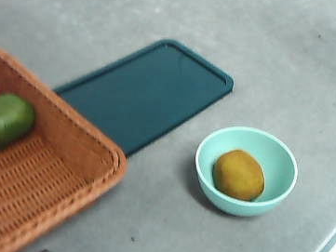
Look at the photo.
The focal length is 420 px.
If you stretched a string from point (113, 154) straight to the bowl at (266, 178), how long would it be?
Approx. 198 mm
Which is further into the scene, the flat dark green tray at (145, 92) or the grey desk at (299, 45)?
The grey desk
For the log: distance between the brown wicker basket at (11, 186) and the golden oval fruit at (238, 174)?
Approx. 261 mm
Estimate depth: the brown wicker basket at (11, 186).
Approx. 501 mm
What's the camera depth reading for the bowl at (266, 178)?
Approx. 531 mm
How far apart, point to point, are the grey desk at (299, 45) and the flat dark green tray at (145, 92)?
Approx. 316 mm
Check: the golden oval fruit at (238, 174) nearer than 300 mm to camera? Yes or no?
No
